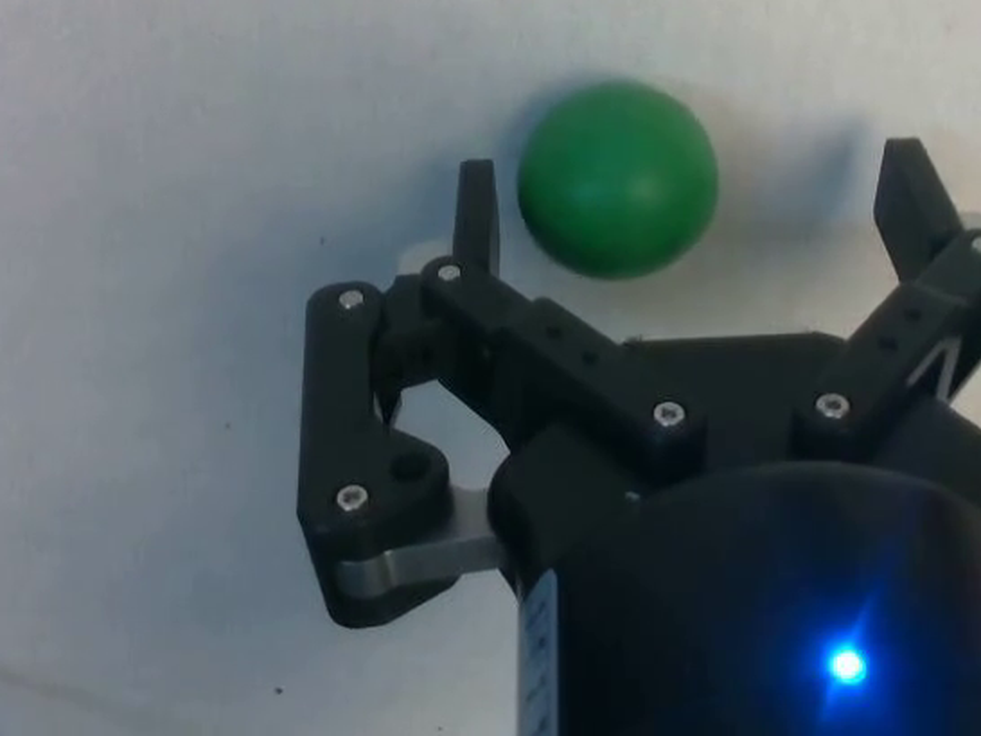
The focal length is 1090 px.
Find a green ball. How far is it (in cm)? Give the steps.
Location: (617, 176)
Endpoints: (545, 252), (688, 110)
Apparent span = sqrt((688 - 545)^2 + (252 - 110)^2) = 202 px
Real span ≈ 4.3 cm
Distance = focal length * real span / apparent span = 1090 * 4.3 / 202 = 23.2 cm
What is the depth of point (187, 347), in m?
0.309
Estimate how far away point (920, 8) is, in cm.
24.0
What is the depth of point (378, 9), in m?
0.242
